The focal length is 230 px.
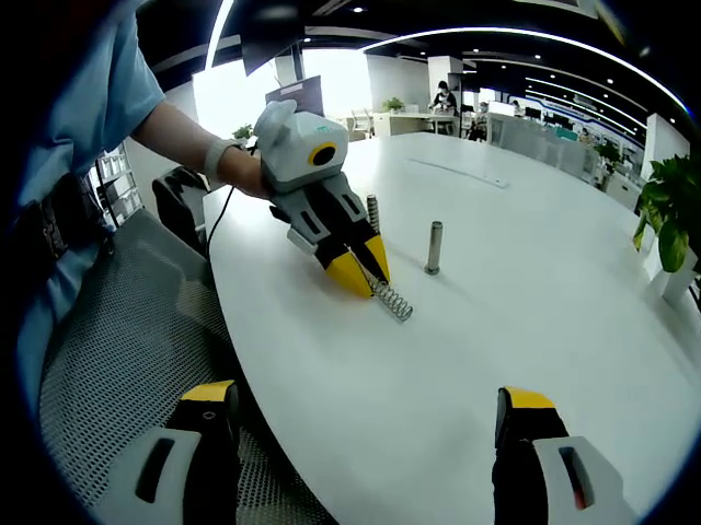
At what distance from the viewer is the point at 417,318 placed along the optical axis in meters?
0.204

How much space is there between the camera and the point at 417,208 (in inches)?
14.35

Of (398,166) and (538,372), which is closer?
(538,372)

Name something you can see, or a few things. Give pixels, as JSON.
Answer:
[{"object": "mesh chair", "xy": [119, 327]}]

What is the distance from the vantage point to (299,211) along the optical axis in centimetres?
20.4

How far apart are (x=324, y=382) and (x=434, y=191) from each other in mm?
389

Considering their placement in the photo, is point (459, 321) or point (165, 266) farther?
point (165, 266)

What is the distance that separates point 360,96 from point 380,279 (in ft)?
16.419

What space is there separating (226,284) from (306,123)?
21.9 cm

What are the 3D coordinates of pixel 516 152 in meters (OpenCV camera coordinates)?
(0.724, -0.591, 0.787)

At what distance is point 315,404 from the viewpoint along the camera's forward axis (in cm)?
15.3

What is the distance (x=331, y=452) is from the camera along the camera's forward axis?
0.411 feet

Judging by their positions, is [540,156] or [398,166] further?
[540,156]

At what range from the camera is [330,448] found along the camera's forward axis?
0.127 metres

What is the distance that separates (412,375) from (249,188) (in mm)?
239

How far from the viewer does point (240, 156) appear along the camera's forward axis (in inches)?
8.18

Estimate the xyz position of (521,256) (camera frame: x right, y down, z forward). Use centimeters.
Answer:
(21.1, -2.9, 25.2)

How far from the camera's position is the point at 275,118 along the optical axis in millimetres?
145
